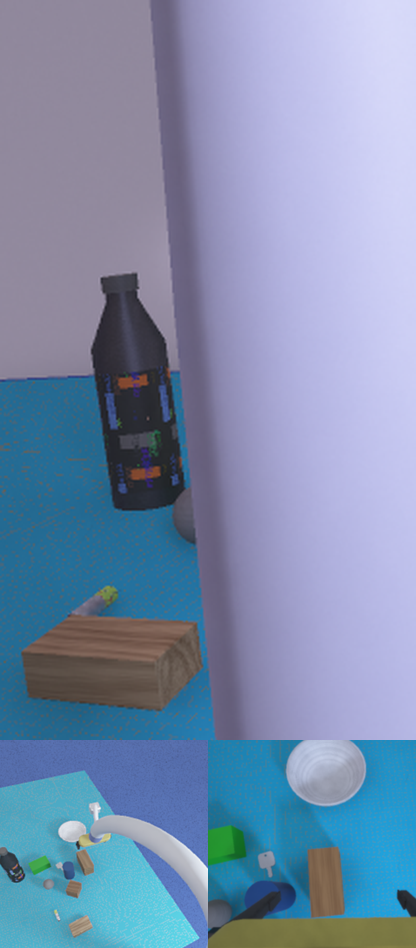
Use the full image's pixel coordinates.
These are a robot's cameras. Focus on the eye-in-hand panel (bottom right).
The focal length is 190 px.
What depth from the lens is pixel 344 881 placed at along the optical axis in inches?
12.70

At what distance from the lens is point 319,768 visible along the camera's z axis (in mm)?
377

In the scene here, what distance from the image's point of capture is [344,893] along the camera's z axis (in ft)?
1.044

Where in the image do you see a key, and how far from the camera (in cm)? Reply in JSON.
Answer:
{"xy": [267, 861], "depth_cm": 35.5}

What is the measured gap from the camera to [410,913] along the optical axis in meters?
0.121

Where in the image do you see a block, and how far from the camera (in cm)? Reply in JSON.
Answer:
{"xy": [325, 882], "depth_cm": 27.0}

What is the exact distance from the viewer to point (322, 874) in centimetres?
27.3

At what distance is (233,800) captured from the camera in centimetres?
39.9

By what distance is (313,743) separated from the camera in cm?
36.2

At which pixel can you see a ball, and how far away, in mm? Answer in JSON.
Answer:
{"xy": [215, 913], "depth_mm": 313}

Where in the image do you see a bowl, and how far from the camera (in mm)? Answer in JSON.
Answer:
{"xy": [325, 769], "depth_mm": 374}

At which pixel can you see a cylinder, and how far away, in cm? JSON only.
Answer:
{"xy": [267, 887], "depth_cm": 26.9}
